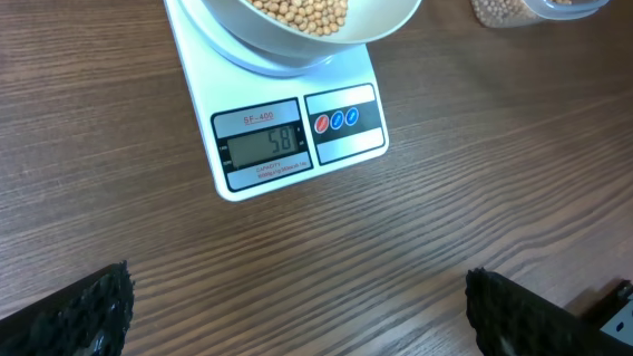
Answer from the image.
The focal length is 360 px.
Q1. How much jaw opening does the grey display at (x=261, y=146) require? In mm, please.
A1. 21 millimetres

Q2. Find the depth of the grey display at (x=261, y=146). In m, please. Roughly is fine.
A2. 0.26 metres

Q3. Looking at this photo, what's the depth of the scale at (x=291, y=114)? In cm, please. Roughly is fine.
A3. 27 centimetres

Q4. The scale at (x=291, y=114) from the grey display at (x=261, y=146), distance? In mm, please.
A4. 34 millimetres

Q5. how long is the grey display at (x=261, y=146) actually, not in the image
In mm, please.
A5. 50 millimetres

